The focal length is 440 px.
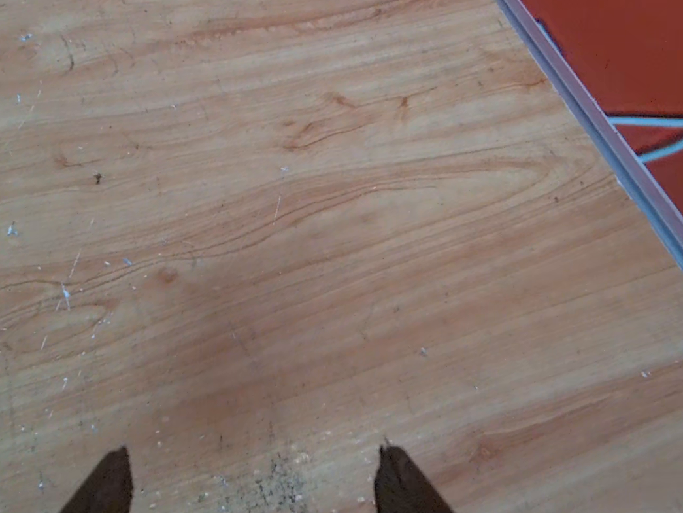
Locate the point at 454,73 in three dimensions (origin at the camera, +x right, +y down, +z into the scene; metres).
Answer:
(0.069, -0.110, 0.292)

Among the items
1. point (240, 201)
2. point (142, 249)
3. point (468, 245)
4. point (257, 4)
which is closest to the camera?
point (142, 249)

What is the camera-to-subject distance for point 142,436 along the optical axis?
6.98 inches

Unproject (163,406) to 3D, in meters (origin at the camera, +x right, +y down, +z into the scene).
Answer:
(-0.078, 0.060, 0.183)

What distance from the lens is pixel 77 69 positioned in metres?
0.226

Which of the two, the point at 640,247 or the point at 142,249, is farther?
the point at 640,247

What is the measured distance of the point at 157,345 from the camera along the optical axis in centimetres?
19.0

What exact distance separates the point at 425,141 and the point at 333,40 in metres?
0.086

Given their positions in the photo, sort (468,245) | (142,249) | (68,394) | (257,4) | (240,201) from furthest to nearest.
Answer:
(257,4) > (468,245) > (240,201) > (142,249) > (68,394)

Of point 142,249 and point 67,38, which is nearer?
point 142,249

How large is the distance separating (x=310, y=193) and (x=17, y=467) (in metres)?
0.176

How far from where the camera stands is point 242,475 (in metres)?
0.184

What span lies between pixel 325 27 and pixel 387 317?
0.591 ft

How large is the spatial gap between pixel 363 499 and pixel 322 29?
0.248m

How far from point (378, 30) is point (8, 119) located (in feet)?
0.764

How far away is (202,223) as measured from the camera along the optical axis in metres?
0.215

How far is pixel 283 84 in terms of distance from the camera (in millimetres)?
257

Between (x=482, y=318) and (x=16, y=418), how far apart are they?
0.217 m

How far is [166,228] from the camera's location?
0.686ft

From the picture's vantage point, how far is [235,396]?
193mm

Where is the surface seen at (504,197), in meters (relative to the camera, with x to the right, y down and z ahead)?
(0.087, -0.032, 0.267)

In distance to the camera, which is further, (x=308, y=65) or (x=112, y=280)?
(x=308, y=65)

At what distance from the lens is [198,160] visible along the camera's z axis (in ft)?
0.741
